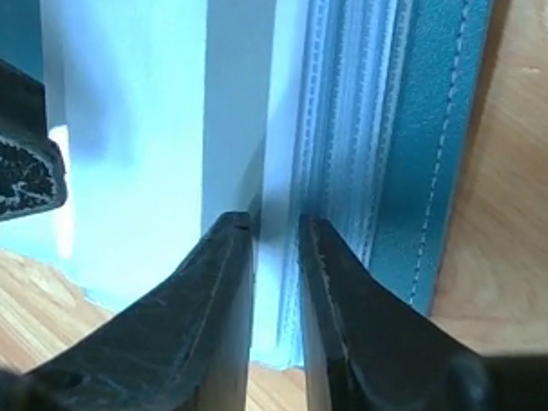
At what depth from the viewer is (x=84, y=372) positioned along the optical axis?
76mm

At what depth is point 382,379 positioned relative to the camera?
0.072 metres

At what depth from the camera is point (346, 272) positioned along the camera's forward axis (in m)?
0.109

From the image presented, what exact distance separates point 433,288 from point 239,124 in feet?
0.161

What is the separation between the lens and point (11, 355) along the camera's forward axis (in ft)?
0.802

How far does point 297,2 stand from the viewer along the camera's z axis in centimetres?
12.8

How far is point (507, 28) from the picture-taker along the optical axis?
4.97 inches

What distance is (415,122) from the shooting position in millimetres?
137

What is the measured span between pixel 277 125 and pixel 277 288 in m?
0.035

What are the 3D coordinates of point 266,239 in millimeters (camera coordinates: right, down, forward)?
(-1, 6, 153)

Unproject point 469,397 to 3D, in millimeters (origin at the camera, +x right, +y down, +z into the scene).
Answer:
(9, 8, 35)

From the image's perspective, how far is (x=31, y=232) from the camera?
0.600ft

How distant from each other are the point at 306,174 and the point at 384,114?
0.018 meters

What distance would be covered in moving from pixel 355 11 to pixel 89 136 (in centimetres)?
6.3

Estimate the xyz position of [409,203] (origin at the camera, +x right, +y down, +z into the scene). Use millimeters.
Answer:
(25, -1, 144)

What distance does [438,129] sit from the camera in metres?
0.136
